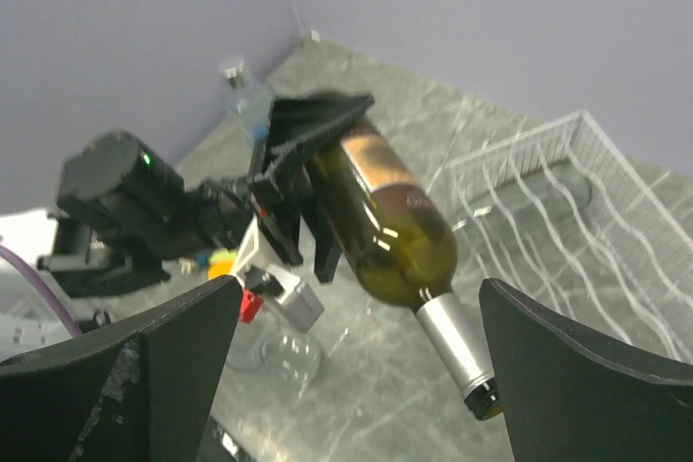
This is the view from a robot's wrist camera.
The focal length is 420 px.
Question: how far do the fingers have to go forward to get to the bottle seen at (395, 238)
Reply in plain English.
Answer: The forward distance from the fingertips along the approach axis to the bottle seen at (395, 238) is 3.3 in.

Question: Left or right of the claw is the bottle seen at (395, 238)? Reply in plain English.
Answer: Relative to my fingers, the bottle seen at (395, 238) is on my right.

